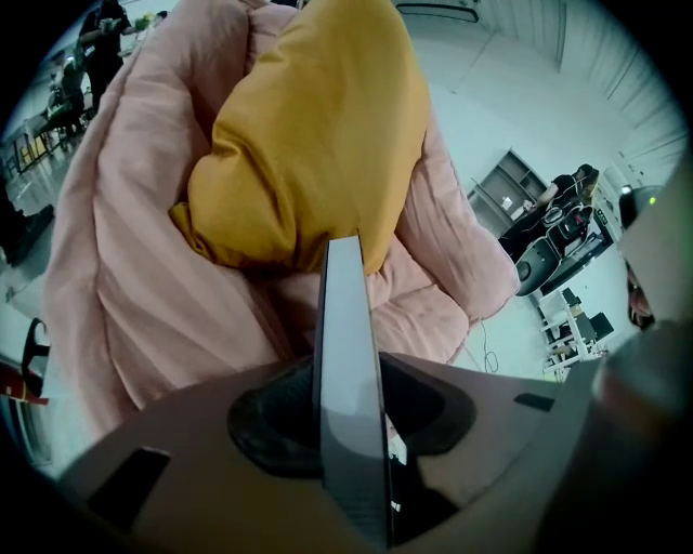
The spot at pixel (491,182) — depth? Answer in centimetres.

The depth is 138.3 centimetres.

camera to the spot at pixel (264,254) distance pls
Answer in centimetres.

Around 12.0 centimetres.

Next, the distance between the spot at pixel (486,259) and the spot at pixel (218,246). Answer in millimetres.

About 436 millimetres.

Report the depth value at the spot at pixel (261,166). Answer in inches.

Estimated at 3.4 inches.

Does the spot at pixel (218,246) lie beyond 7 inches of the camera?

nope

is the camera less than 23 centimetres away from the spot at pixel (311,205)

yep

